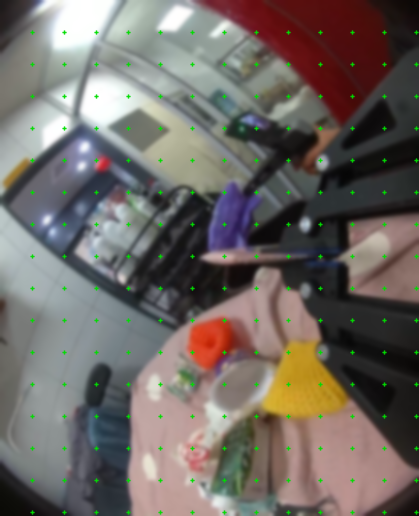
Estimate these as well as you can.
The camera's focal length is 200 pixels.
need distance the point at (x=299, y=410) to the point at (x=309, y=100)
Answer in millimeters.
1229
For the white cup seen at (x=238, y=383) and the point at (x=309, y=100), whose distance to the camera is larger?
point at (x=309, y=100)
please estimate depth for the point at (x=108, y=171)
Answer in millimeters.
4098
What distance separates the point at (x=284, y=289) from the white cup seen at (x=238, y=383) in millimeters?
137
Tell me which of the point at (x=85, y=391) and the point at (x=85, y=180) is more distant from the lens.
point at (x=85, y=180)
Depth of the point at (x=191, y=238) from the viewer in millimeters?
767
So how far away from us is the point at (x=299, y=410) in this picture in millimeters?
126
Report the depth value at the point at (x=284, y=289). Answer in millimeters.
258
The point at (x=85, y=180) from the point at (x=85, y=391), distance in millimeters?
4366
